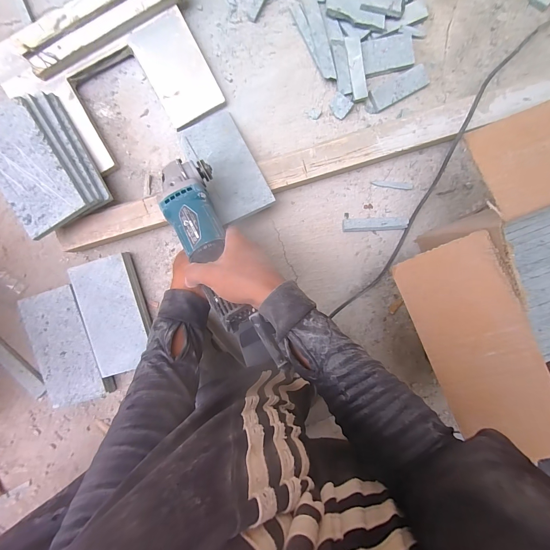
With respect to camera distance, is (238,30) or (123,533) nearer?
(123,533)

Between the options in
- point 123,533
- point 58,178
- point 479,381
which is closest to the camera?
point 123,533

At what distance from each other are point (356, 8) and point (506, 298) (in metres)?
0.499

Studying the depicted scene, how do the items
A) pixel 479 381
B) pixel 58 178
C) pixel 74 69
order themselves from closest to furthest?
pixel 479 381, pixel 58 178, pixel 74 69

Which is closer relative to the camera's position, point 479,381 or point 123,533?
point 123,533

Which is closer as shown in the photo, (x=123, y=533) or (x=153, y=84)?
(x=123, y=533)

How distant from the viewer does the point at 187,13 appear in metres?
0.490

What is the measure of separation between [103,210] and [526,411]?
647 mm

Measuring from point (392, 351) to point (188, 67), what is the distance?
616mm

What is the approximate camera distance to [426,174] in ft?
1.658

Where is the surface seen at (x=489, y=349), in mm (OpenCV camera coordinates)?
(246, 85, 322)

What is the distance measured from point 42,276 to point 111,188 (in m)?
0.212

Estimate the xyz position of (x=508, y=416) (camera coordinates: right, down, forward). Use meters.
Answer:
(0.264, 0.160, 0.318)

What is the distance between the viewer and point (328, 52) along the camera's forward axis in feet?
1.549

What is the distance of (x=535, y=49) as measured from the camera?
0.486 m

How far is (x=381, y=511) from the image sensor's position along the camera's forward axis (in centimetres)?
20.8

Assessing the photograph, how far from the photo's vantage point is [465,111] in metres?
0.460

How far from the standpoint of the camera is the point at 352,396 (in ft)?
0.838

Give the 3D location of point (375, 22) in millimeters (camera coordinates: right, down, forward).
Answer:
(167, -422, 469)

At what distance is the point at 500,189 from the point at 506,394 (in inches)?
9.06

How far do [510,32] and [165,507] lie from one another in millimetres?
788

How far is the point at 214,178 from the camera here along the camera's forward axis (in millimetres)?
457

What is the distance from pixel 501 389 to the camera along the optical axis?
321 millimetres
